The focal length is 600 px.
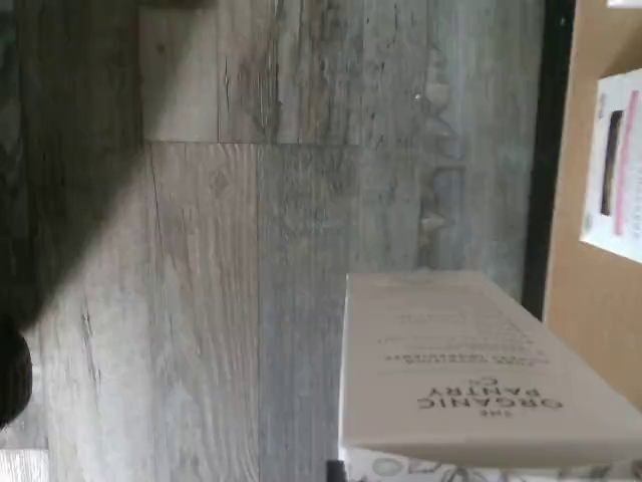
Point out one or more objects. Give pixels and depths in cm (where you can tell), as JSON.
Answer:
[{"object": "bottom shelf", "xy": [574, 241], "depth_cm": 46.7}, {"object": "white box", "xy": [470, 372]}]

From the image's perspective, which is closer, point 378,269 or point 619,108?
point 619,108

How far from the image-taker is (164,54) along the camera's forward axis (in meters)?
0.51

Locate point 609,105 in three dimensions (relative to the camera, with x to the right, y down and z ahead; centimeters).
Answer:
(19.3, -10.1, 42.1)

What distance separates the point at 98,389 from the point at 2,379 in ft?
0.41

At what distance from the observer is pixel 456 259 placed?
1.766 ft

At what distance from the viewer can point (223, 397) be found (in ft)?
1.83

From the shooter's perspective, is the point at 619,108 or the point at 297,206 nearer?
the point at 619,108

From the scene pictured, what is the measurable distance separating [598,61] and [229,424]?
16.94 inches

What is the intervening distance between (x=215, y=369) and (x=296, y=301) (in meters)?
0.10

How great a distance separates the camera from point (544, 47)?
0.50 meters

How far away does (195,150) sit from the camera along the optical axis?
1.697 feet

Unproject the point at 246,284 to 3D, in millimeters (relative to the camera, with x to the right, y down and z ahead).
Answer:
(-74, 29, 538)

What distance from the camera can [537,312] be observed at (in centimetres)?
51.3

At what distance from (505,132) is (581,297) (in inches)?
5.99

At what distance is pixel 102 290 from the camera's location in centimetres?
53.7

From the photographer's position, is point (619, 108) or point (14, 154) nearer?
point (619, 108)

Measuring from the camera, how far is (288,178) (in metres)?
0.52
